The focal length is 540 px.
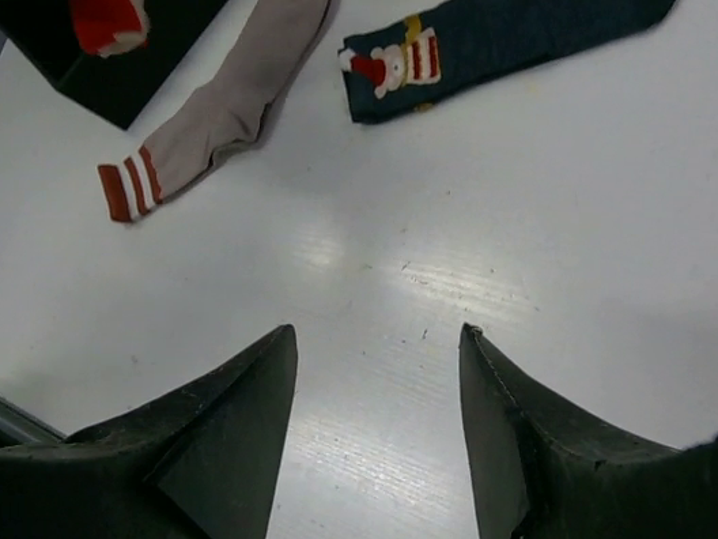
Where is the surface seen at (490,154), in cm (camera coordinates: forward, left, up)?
(37.9, -9.4, 8.2)

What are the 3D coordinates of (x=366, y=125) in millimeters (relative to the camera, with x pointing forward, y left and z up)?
(430, -6, 115)

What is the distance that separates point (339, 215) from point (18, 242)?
14.96 inches

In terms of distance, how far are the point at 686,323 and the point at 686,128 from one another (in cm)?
12.5

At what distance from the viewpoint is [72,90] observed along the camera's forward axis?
49.3 cm

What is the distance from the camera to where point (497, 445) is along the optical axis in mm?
91

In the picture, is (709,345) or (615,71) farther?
(615,71)

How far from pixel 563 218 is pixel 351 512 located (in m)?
0.243

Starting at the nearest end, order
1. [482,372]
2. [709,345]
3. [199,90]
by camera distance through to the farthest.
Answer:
1. [482,372]
2. [709,345]
3. [199,90]

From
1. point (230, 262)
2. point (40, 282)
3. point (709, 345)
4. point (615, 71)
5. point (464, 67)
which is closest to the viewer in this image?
point (709, 345)

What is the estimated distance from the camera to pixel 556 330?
0.331m

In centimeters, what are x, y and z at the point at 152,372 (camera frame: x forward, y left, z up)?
(46.2, 17.4, -8.7)

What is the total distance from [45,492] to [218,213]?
1.446 feet

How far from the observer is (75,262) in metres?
0.537

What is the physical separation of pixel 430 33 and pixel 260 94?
156 millimetres

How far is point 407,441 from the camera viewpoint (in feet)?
1.165

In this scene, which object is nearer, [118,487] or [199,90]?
[118,487]

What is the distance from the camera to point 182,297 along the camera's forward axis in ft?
1.535

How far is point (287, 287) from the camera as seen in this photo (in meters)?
0.425

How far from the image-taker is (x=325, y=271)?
414 mm

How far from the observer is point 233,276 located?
450 mm

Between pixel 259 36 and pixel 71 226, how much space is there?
267 millimetres

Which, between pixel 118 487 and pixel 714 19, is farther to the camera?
pixel 714 19
